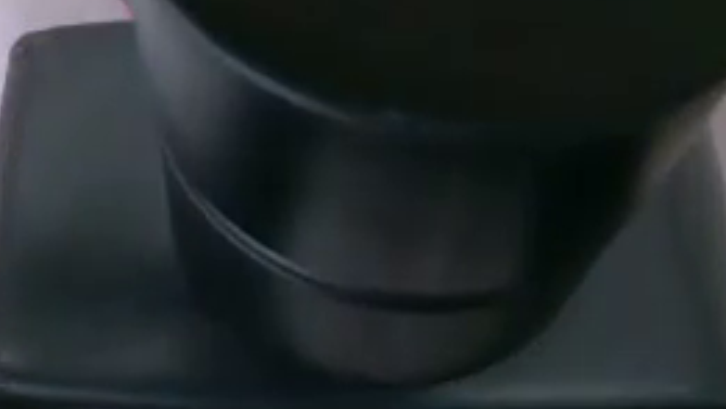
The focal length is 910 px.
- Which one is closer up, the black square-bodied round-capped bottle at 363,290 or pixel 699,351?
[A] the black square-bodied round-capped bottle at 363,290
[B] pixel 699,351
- A
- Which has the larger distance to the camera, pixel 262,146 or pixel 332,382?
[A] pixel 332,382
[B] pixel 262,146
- A
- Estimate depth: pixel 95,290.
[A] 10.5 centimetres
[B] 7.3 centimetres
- B
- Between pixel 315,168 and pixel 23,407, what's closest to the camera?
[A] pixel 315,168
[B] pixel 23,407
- A
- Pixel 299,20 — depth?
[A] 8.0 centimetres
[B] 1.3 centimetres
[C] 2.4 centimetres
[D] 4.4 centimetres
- D
